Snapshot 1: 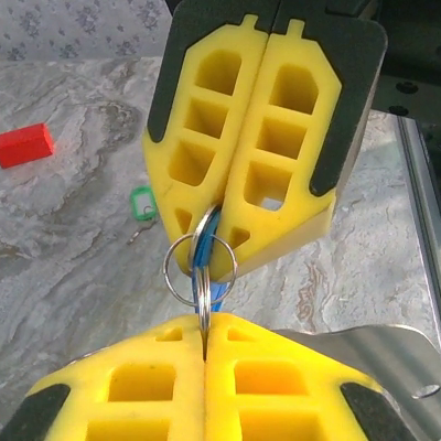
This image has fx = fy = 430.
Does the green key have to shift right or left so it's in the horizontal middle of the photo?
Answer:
right
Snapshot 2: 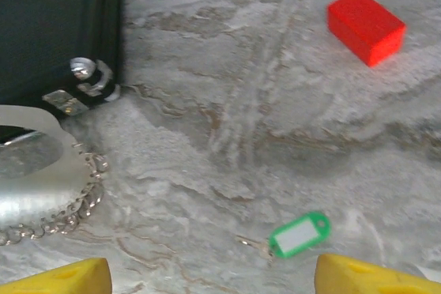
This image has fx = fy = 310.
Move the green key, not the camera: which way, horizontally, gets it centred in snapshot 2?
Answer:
left
